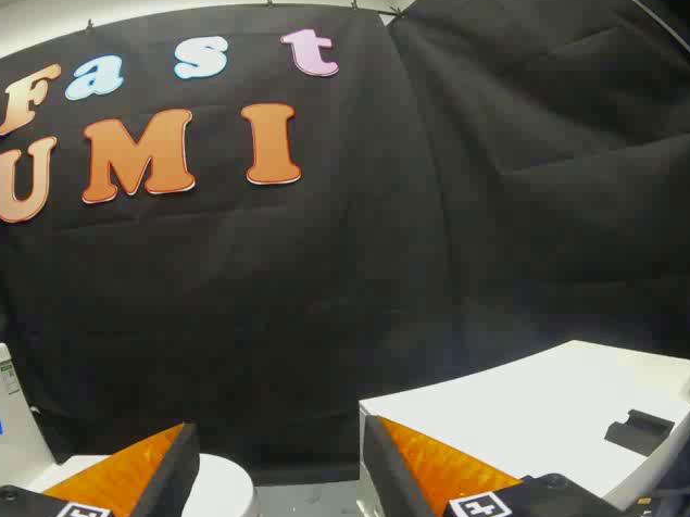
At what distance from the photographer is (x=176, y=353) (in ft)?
3.41

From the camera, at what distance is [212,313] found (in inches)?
42.32

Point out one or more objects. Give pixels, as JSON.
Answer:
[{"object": "white oval toilet lid", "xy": [221, 504]}]

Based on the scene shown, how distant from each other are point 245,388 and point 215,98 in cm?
118.8

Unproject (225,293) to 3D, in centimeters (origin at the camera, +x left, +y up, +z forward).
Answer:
(38.1, -12.8, 108.9)

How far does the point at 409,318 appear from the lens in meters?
1.22

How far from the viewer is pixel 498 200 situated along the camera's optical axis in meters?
1.15

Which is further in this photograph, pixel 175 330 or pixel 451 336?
pixel 451 336

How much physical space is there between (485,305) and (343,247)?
55.4cm

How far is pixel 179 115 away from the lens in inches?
42.47

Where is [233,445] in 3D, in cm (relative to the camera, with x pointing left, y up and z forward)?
(37.5, -76.9, 106.1)

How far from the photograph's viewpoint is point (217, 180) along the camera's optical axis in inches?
43.41

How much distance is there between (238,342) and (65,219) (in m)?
0.80

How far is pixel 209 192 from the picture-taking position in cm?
109.4

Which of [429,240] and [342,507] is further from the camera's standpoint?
[429,240]

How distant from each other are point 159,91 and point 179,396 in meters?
1.29

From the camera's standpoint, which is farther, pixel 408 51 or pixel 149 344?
pixel 408 51

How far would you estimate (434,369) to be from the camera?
1231 millimetres
